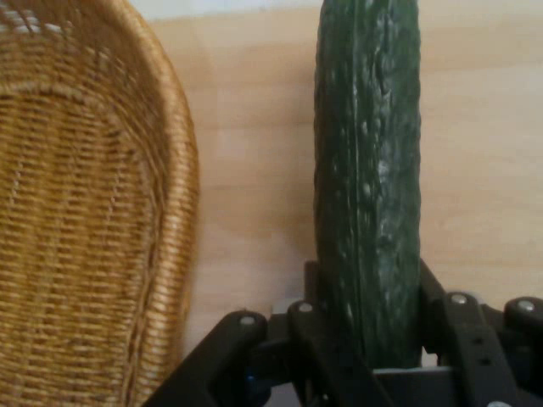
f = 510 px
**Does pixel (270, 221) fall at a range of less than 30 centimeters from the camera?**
yes

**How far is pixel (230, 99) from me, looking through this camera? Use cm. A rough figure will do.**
26

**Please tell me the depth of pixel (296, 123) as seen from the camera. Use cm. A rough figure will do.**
25

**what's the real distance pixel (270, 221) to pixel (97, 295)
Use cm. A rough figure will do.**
9

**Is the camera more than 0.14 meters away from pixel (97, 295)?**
yes

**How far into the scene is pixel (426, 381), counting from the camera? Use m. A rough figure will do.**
0.11

